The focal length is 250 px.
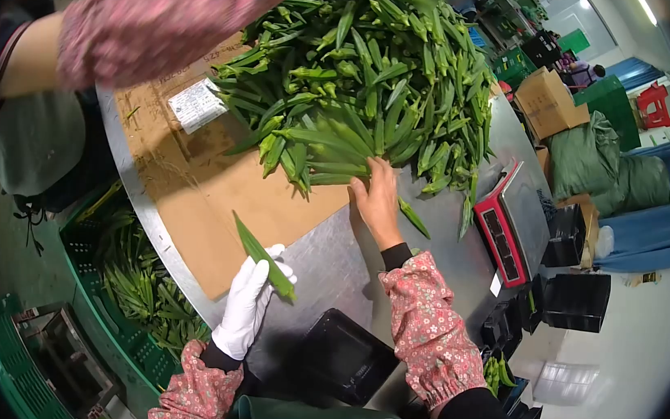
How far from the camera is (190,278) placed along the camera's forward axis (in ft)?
1.172

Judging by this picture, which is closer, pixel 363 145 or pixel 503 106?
pixel 363 145

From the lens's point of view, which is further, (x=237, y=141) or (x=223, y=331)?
(x=237, y=141)

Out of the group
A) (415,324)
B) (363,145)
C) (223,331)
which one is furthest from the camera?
(363,145)

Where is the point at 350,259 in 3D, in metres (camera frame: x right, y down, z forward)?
(0.029, 0.094, 0.462)

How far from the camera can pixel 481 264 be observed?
0.594 metres

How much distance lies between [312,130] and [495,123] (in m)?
0.715

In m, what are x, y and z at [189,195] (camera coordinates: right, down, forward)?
(-0.249, -0.023, 0.376)

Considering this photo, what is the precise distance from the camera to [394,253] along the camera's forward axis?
0.394m

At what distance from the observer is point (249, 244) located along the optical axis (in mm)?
330

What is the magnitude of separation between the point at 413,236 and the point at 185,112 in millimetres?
533

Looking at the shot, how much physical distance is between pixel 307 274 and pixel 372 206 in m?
0.164

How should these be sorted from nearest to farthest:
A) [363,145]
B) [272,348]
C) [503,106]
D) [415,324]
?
[415,324] < [272,348] < [363,145] < [503,106]

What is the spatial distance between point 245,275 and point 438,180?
442 mm

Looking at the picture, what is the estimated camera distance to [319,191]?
0.459 m

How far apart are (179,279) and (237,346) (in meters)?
0.161

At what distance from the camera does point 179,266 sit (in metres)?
0.356

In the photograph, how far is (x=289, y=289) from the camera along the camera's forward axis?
330 millimetres

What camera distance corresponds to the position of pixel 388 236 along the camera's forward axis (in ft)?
1.273

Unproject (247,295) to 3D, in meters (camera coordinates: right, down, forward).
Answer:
(-0.112, 0.111, 0.295)

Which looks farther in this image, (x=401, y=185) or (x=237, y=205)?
(x=401, y=185)

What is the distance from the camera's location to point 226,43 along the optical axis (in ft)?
1.429

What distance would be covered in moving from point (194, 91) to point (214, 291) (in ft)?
1.245
